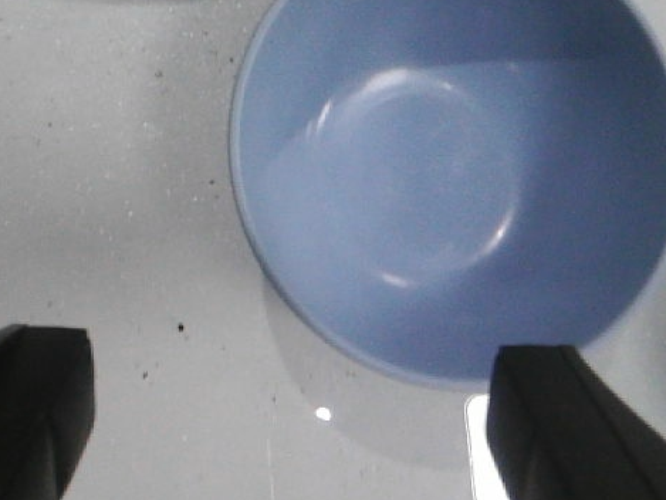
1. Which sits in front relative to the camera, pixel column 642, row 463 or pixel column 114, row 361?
The nearer one is pixel column 642, row 463.
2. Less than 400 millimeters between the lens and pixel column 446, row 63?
yes
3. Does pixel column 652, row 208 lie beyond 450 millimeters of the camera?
no
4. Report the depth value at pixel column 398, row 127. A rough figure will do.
Maybe 255 millimeters.
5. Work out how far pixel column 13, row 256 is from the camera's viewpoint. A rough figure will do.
Estimated at 239 millimeters.
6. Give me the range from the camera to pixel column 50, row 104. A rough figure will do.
Depth: 244 millimeters.
